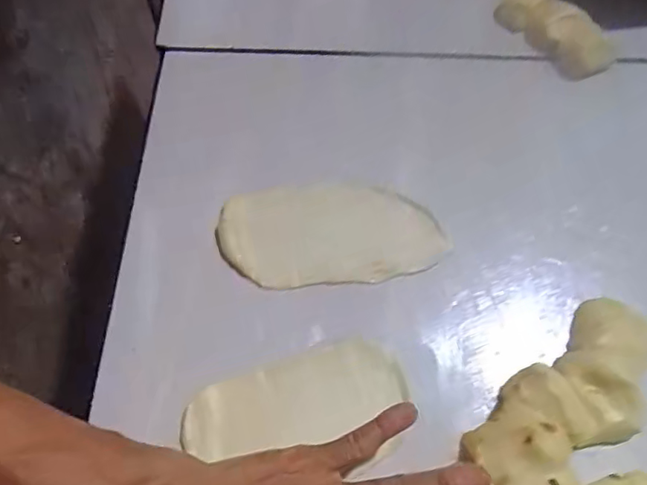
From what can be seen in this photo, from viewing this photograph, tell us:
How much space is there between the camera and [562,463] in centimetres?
31.2

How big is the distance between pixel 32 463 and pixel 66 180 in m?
0.850

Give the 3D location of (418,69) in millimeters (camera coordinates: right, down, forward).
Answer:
(85, -154, 491)

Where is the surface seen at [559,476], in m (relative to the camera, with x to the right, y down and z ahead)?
(0.132, 0.131, 0.309)

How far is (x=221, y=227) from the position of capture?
396 millimetres

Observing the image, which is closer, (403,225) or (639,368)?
(639,368)

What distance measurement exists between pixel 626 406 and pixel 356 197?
22.1 centimetres

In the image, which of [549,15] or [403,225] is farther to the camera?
[549,15]

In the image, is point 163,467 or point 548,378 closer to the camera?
point 163,467

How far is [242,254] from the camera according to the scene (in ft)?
1.284

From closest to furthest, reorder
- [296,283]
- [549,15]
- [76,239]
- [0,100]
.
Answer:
[296,283], [549,15], [0,100], [76,239]

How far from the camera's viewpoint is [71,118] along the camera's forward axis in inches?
44.20

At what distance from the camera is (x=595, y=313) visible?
14.34 inches

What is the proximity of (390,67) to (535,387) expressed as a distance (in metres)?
0.298

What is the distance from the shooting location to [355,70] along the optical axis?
1.615 ft

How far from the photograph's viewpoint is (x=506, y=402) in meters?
0.337

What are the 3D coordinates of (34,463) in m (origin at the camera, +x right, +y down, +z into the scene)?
(-0.131, 0.100, 0.250)

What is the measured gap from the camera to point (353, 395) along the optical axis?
1.158 feet

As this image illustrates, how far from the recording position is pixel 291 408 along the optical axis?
0.351 meters

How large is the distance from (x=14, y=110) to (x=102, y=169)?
251mm

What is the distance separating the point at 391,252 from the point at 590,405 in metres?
0.156

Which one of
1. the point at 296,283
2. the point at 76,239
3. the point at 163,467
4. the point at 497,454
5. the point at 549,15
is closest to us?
the point at 163,467

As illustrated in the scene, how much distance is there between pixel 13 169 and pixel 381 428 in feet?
2.537
